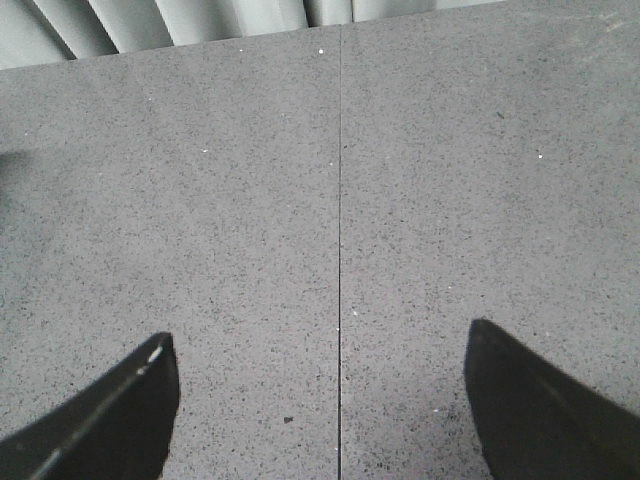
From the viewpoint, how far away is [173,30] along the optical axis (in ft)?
2.195

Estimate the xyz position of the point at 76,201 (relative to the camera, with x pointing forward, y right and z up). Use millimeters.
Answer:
(550, -266, 30)

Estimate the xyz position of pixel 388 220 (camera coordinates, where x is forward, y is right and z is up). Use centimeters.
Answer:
(46.7, 6.8, 0.8)

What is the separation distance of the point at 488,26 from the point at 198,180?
386 millimetres

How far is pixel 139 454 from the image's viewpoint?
9.1 centimetres

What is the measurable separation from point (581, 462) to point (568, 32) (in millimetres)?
608

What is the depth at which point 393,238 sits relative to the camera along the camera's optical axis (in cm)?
45.6

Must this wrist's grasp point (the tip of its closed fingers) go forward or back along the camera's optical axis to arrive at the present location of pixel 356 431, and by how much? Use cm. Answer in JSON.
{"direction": "forward", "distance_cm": 25.4}

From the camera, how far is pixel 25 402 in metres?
0.429

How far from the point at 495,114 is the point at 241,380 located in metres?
0.364

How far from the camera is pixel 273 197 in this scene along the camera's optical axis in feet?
1.662

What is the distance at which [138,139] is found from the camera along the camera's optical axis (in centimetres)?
58.9

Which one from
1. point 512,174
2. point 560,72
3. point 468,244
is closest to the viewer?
point 468,244

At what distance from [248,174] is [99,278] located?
18.1cm

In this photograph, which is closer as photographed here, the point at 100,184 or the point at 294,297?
the point at 294,297

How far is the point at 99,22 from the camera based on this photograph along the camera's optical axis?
0.692m

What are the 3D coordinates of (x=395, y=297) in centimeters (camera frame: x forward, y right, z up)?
(42.4, 6.8, -5.9)

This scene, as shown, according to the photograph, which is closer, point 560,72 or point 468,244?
point 468,244

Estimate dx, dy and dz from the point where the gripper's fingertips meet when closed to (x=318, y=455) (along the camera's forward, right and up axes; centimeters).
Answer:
(25.0, -0.2, -13.6)

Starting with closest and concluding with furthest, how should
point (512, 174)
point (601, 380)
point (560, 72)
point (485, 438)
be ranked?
point (485, 438) → point (601, 380) → point (512, 174) → point (560, 72)

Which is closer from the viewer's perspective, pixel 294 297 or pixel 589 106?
pixel 294 297

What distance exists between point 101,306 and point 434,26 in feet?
1.620

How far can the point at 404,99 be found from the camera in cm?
55.0

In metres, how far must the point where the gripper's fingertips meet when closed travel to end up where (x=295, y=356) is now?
0.304

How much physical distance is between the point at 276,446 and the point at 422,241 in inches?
8.35

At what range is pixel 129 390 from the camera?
0.286 feet

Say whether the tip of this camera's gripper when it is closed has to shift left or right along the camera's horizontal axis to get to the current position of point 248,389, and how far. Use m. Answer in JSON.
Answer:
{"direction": "left", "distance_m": 0.059}
